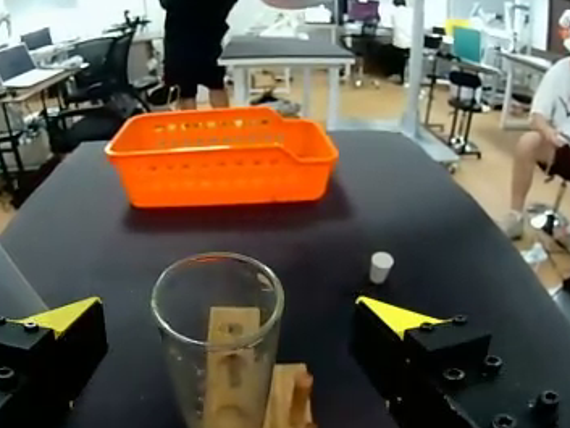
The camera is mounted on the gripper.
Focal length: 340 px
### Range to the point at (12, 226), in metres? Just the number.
0.370

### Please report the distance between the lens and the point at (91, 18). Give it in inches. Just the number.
158.0

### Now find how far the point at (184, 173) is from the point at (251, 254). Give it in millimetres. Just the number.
130

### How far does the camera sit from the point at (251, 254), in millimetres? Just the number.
370

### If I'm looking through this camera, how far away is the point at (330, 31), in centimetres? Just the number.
437.7

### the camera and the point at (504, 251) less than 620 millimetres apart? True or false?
True

